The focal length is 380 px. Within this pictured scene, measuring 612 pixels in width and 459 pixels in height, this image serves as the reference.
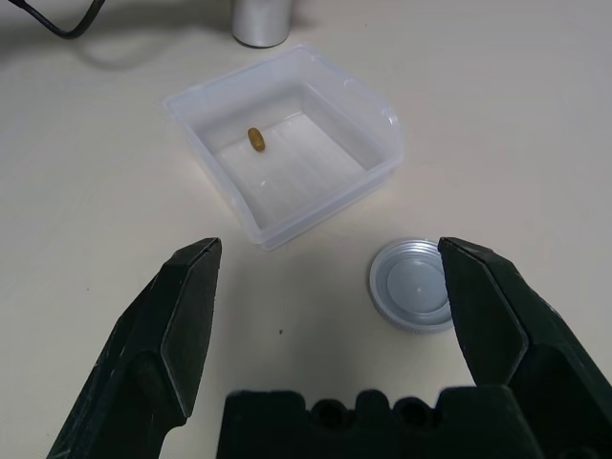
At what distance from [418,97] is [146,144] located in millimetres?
206

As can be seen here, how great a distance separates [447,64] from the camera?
0.306 metres

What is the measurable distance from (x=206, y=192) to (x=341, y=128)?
10.2cm

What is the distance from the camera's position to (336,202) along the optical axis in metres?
0.216

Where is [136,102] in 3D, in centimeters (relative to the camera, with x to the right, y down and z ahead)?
(-13.6, -10.5, 31.4)

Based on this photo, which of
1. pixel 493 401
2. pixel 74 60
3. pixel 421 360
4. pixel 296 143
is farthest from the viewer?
pixel 74 60

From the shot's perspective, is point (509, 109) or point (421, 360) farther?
point (509, 109)

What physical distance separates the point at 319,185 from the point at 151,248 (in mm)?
109

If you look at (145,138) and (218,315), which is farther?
(145,138)

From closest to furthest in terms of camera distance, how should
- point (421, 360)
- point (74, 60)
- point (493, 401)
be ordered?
point (493, 401) → point (421, 360) → point (74, 60)

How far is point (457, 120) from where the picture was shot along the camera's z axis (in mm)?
265

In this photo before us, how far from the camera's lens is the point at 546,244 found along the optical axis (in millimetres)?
203

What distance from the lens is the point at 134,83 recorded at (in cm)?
33.1

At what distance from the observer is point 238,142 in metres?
0.262

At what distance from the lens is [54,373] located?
0.610ft

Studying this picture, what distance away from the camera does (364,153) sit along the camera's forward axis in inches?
9.74

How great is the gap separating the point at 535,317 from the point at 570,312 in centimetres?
12.9

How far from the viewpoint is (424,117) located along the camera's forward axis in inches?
10.61

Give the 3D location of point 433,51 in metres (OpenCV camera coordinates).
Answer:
(0.114, -0.150, 0.318)

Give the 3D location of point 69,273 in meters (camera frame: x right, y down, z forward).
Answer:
(-0.134, 0.027, 0.219)

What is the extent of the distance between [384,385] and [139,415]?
0.412 feet

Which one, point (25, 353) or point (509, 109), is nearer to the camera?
point (25, 353)

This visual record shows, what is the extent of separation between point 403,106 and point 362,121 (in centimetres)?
4.5
